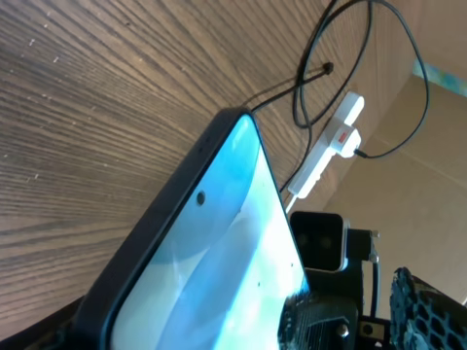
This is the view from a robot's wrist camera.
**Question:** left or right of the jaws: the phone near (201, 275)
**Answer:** Left, as far as I can tell.

